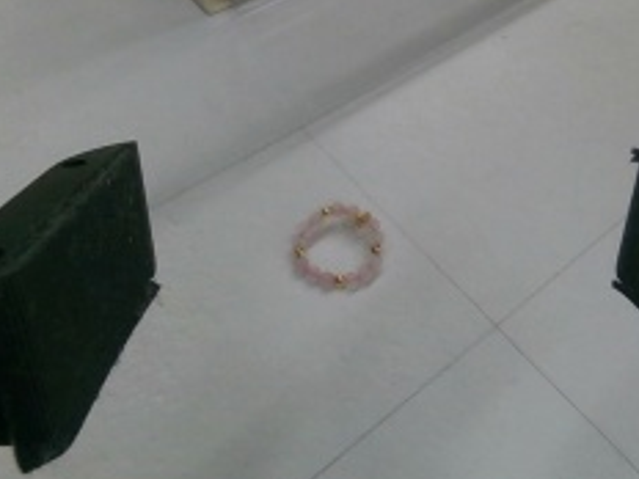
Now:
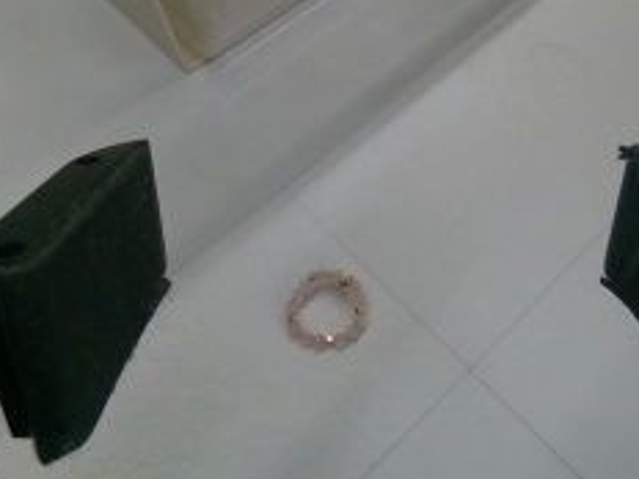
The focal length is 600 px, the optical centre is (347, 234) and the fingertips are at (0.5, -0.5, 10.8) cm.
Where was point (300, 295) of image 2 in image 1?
[310, 229]
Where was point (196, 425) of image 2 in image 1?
[177, 357]
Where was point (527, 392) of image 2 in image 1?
[560, 356]
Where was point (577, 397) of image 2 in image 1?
[616, 367]
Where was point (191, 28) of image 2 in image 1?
out of view
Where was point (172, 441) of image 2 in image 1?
[146, 373]
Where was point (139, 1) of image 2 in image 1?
out of view
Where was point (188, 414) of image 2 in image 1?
[169, 344]
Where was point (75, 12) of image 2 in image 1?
out of view
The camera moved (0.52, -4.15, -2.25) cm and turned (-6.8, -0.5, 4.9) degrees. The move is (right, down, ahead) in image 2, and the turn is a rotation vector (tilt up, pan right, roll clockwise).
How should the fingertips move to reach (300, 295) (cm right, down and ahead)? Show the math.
In image 1: (310, 229)
Lens distortion: small
Without the rotation = (310, 229) rotated by (6.8, 0.5, -4.9) degrees = (312, 160)
Parallax in y = 160 - 295 = -135 px
Pixels from centre = 160 - 234 = -74 px
Depth = (focal length * move down - pixels from centre * move ahead) / parallax = (600 * (-4.15) - (-74) * (-2.25)) / (-135) = (-2490 - 166.5) / (-135) = -2656.5 / (-135) = 19.7 cm
Right of the camera = (x - centre x) * depth / focal length = (300 - 347) * 19.7 / 600 = -1.5 cm
Down from the camera = (y - centre y) * depth / focal length = (295 - 234) * 19.7 / 600 = 2.0 cm
Offset = (right, down, depth) - fingertips = (-1.5, 2.0, 19.7) - (0.5, -0.5, 10.8) = (-2.0, 2.5, 8.9) cm
Between the fingers? no
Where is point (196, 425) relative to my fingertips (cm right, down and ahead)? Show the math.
In image 1: (177, 357)
Lens distortion: small
Without the rotation = (177, 357) rotated by (6.8, 0.5, -4.9) degrees = (194, 298)
Parallax in y = 298 - 425 = -127 px
Pixels from centre = 298 - 234 = 64 px
Depth = (focal length * move down - pixels from centre * move ahead) / parallax = (600 * (-4.15) - 64 * (-2.25)) / (-127) = (-2490 - (-144)) / (-127) = -2346 / (-127) = 18.5 cm
Right of the camera = (x - centre x) * depth / focal length = (196 - 347) * 18.5 / 600 = -4.7 cm
Down from the camera = (y - centre y) * depth / focal length = (425 - 234) * 18.5 / 600 = 5.9 cm
Offset = (right, down, depth) - fingertips = (-4.7, 5.9, 18.5) - (0.5, -0.5, 10.8) = (-5.2, 6.4, 7.7) cm
Between the fingers? no
